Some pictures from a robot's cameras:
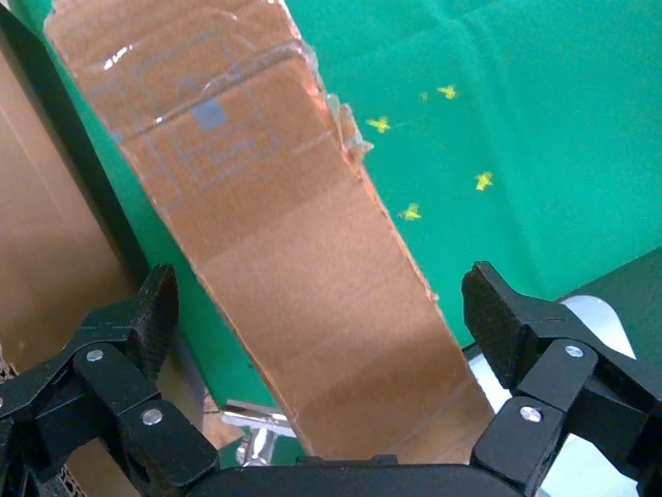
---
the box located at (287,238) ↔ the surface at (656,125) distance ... 42.9cm
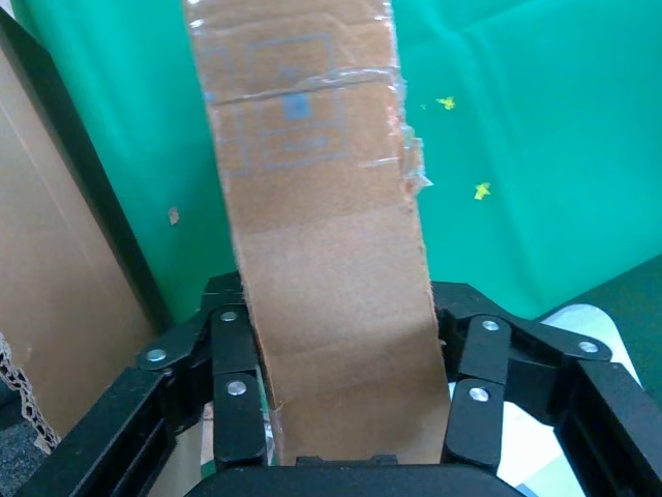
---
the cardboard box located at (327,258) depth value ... 11.7cm
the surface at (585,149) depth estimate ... 40.3cm
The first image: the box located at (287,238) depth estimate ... 11.8cm
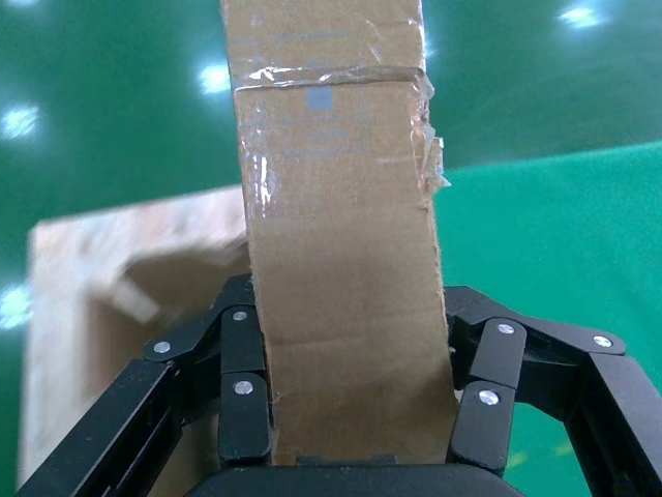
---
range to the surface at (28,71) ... 64.7cm
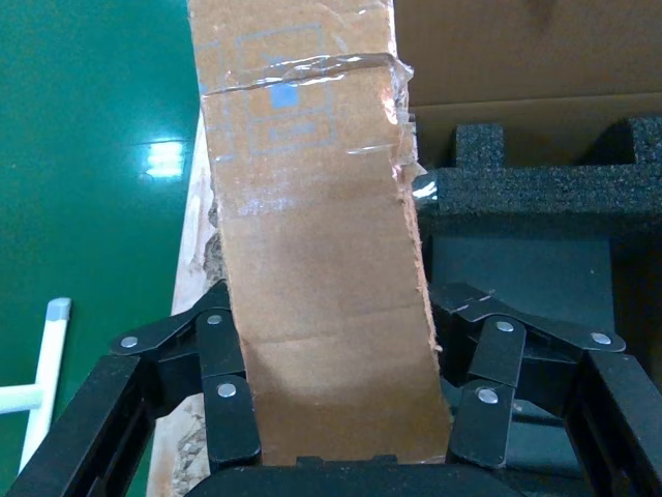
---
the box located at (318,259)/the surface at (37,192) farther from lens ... the surface at (37,192)
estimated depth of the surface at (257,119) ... 11.4cm
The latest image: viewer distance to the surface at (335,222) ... 11.5cm
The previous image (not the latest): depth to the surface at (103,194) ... 59.7cm
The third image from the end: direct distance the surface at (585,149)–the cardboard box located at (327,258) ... 36.9cm
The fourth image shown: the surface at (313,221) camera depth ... 11.5cm
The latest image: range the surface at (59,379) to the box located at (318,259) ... 48.3cm
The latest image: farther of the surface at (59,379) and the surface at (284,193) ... the surface at (59,379)
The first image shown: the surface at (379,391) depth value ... 13.0cm
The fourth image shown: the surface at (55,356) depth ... 46.3cm
